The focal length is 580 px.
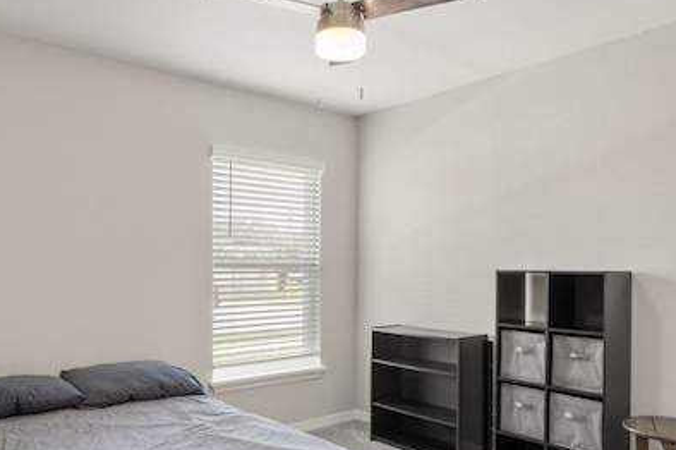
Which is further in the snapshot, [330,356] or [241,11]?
[330,356]

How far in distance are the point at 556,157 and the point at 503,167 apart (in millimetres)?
388

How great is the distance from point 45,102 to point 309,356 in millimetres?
2623

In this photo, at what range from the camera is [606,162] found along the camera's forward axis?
3.46 m

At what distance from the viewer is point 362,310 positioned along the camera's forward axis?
4.95 m

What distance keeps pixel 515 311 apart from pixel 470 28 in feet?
5.77

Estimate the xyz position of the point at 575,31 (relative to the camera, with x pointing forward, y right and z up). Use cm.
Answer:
(330, 131, 106)

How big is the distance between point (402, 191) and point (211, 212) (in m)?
1.52

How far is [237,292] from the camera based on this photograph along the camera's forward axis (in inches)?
168

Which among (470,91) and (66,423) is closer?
(66,423)

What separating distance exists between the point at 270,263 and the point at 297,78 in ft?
4.53

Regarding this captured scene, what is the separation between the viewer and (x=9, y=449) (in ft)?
7.64

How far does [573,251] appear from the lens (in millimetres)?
3581

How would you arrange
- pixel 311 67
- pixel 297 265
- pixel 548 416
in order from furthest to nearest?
pixel 297 265 > pixel 311 67 > pixel 548 416

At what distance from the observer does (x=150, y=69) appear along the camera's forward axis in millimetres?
3900

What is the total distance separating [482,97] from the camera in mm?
4134

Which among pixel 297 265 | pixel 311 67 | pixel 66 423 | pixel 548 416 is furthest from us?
pixel 297 265

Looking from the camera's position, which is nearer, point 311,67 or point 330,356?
point 311,67

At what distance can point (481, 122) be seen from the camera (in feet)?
13.6

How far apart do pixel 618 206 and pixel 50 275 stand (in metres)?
3.33

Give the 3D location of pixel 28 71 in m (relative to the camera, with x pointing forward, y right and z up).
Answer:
(3.41, -1.78, 0.88)

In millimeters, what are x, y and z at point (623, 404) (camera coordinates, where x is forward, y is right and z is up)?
(3177, 1582, -994)

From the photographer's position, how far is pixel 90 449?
2.34 m
